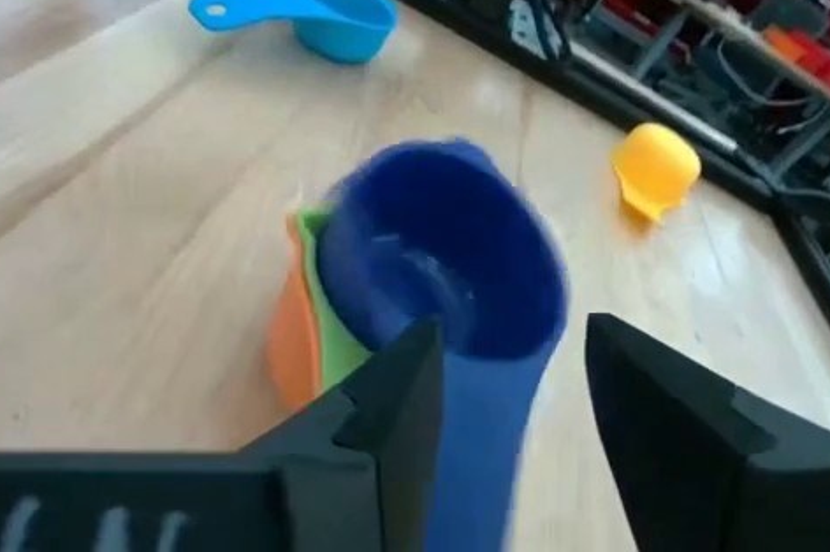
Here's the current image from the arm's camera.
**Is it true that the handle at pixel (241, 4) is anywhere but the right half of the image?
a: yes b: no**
a

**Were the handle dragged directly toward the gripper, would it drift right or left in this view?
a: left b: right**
b

